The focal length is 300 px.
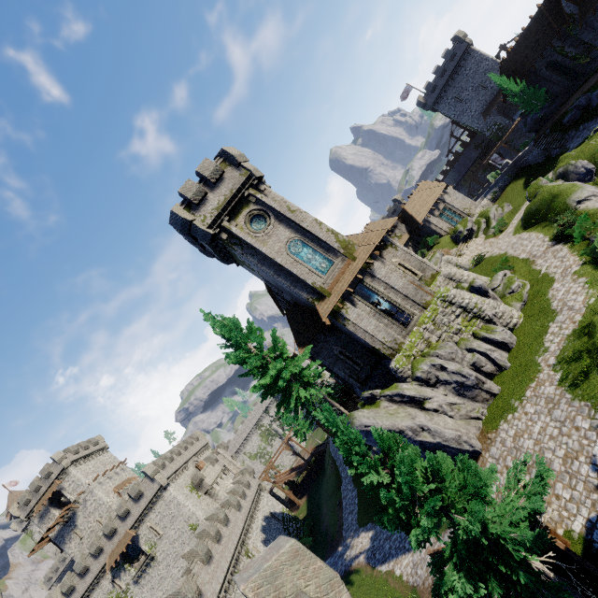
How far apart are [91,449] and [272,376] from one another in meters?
58.2

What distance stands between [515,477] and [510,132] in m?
62.0

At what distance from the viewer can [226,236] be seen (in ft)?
75.9

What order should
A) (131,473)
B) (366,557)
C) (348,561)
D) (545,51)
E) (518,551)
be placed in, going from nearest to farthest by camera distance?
(518,551) < (366,557) < (348,561) < (545,51) < (131,473)

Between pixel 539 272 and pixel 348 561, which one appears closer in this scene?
pixel 539 272

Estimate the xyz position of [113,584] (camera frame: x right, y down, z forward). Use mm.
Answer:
(-26480, 40753, 42688)

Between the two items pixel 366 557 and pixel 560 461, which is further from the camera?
pixel 366 557

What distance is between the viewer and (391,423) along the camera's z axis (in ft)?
58.5

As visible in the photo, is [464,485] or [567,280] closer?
[464,485]

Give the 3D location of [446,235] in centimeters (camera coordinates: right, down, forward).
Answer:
(2016, -864, 4097)

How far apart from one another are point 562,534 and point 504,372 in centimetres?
870

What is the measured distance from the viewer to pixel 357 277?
2244 cm

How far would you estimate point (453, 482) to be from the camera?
380 inches

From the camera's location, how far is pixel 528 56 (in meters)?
36.9

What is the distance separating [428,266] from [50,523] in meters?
69.8

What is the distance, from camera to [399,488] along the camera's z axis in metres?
9.82

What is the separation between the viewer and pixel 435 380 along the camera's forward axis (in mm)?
18922

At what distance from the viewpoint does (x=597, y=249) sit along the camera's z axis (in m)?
17.4

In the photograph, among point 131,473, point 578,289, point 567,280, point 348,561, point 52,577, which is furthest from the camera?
point 52,577

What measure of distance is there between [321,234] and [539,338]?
15.1 m

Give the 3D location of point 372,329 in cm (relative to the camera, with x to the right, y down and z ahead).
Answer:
(528, 219, 2152)

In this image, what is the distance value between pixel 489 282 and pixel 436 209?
22.2m

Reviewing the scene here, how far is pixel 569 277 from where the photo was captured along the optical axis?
18.3 m
